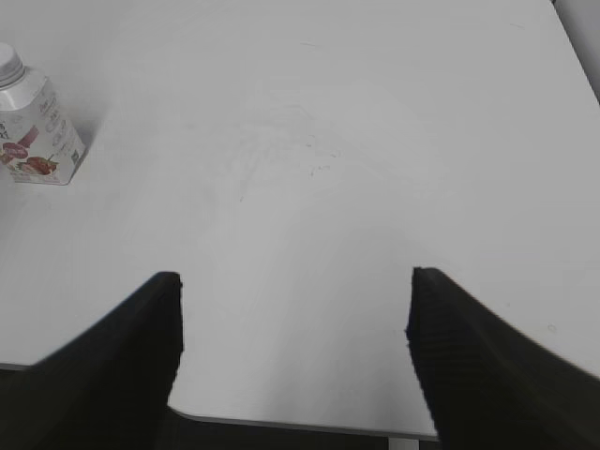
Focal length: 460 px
Question: Next: the spot at pixel (382, 409) or the spot at pixel (157, 227), which is closer to the camera?
Answer: the spot at pixel (382, 409)

Question: Give the pixel coordinates of the bottle.
Answer: (37, 131)

Question: Along the viewing direction, how far away is the spot at pixel (413, 330)? Answer in centimetres.
Answer: approx. 11.8 centimetres

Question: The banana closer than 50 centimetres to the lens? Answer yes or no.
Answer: can't see any banana

